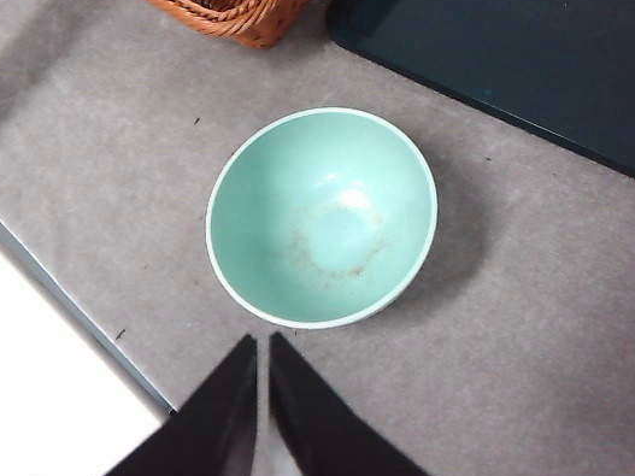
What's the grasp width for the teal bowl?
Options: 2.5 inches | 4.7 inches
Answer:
4.7 inches
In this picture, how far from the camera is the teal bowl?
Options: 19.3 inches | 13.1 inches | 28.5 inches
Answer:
13.1 inches
